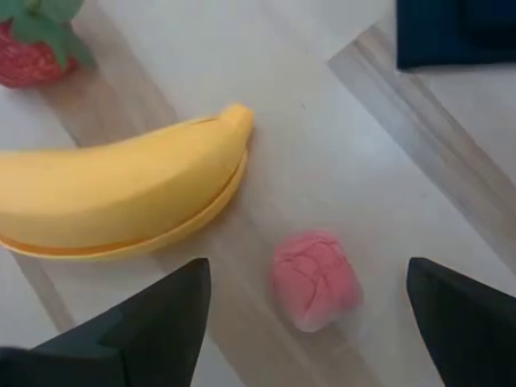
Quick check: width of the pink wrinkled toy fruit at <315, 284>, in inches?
1.0 in
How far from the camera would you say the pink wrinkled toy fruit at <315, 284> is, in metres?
0.115 m
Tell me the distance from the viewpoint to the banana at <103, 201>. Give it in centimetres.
10.1 cm
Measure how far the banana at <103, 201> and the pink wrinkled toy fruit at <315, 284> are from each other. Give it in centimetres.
6.6 cm
